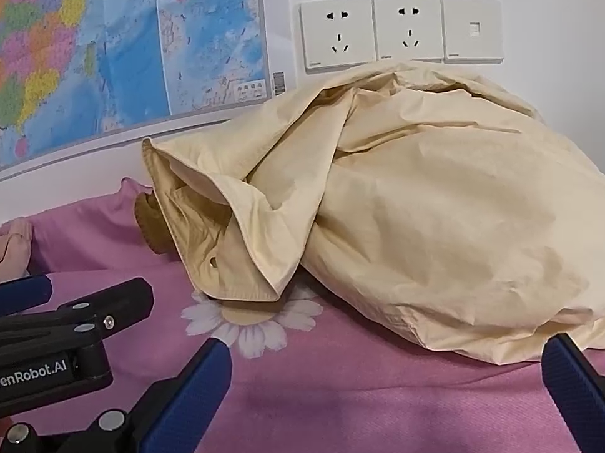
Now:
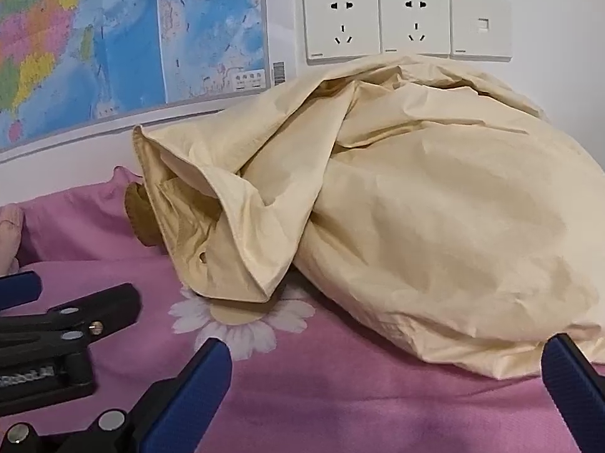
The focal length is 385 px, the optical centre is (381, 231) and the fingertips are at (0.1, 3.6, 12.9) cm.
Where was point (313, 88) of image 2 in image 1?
[313, 97]
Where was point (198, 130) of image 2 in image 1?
[204, 140]
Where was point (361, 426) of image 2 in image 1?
[367, 415]
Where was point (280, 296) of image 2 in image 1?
[289, 296]
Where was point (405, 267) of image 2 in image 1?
[406, 263]
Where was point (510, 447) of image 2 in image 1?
[511, 432]
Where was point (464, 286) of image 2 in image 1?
[462, 277]
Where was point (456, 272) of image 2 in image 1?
[453, 267]
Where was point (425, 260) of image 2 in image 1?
[424, 257]
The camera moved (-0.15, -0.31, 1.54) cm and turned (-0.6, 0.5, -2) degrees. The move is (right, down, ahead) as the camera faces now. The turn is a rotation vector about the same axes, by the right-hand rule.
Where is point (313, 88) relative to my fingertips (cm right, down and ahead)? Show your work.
Match in image 1: (313, 97)
Lens distortion: small
With the camera's turn undone = (313, 97) rotated by (0.6, -0.5, 2) degrees = (314, 90)
Disparity in y = 90 − 88 = 2 px, too small to triangulate
Estimated depth ≈ 30.1 cm
Right of the camera ≈ -5.7 cm
Down from the camera ≈ -11.8 cm
Offset = (right, down, depth) − fingertips = (-5.7, -11.8, 30.1) − (0.1, 3.6, 12.9) = (-5.8, -15.4, 17.2) cm
If I closed now, would that point be between the fingertips? no
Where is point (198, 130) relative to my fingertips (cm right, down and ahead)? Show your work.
Match in image 1: (204, 140)
Lens distortion: too large to triangulate
Estimated depth ≈ 29.6 cm
Right of the camera ≈ -15.8 cm
Down from the camera ≈ -8.7 cm
Offset = (right, down, depth) − fingertips = (-15.8, -8.7, 29.6) − (0.1, 3.6, 12.9) = (-15.9, -12.3, 16.7) cm
If I closed now, would that point be between the fingertips? no
